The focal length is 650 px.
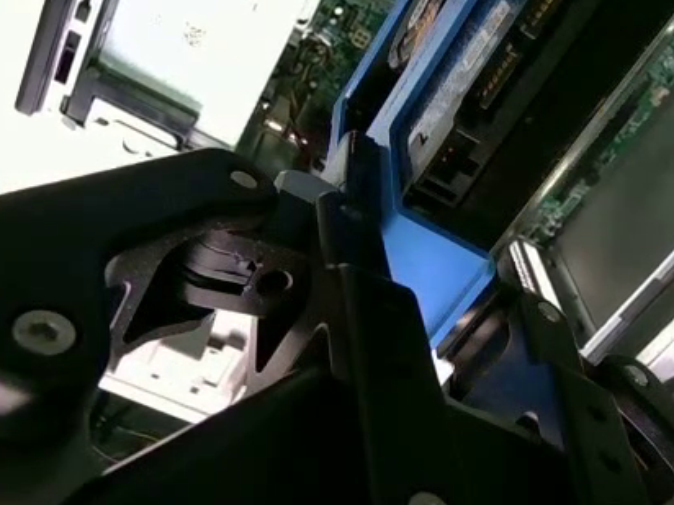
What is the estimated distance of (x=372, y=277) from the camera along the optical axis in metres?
0.097

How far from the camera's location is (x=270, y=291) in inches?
4.41

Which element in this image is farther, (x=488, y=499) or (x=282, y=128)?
(x=282, y=128)

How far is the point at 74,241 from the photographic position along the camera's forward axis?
82mm

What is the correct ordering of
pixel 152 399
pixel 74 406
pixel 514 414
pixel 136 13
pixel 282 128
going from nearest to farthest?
pixel 74 406 → pixel 514 414 → pixel 136 13 → pixel 282 128 → pixel 152 399

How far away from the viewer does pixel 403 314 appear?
9.3cm

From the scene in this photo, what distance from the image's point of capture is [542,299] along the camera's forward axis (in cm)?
12.9

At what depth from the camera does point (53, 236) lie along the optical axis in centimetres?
8.1

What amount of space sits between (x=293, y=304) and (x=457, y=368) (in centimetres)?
3.8

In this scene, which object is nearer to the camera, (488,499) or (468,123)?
(488,499)

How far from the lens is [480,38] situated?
0.440ft

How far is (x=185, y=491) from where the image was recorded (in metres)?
0.065

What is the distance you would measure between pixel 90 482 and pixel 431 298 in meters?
0.090

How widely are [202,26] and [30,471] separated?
27.0 centimetres

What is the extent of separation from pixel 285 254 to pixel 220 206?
14 millimetres

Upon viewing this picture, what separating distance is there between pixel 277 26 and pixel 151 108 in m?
0.073

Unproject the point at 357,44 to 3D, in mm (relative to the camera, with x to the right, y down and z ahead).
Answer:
(14, -139, 431)

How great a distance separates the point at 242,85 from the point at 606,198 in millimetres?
286

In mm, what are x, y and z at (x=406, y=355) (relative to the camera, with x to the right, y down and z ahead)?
(9, 14, 86)

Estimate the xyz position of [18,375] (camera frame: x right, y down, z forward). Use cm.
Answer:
(-3.1, 1.2, 6.4)

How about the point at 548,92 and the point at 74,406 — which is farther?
the point at 548,92

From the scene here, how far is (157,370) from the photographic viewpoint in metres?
0.633

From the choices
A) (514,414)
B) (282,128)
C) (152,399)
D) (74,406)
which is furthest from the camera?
(152,399)
